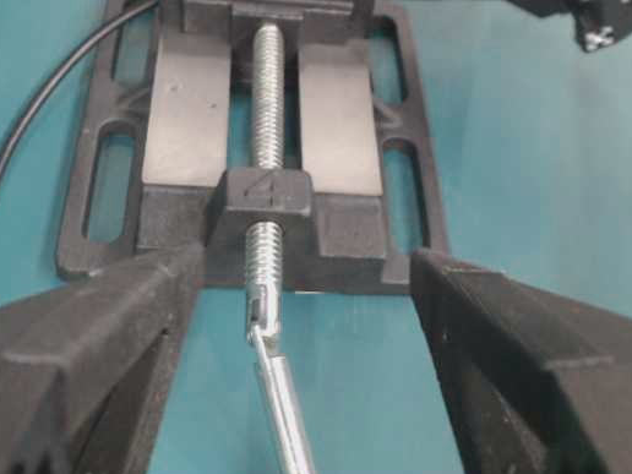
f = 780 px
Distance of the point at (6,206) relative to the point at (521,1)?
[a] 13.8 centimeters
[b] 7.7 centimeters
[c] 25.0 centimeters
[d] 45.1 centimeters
[c] 25.0 centimeters

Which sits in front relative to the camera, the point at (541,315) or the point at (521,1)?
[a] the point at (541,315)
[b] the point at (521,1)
[a] the point at (541,315)

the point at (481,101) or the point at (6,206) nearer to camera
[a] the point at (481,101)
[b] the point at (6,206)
[b] the point at (6,206)

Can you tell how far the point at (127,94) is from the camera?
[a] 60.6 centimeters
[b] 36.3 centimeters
[b] 36.3 centimeters

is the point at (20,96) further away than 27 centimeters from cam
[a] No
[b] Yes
[b] Yes

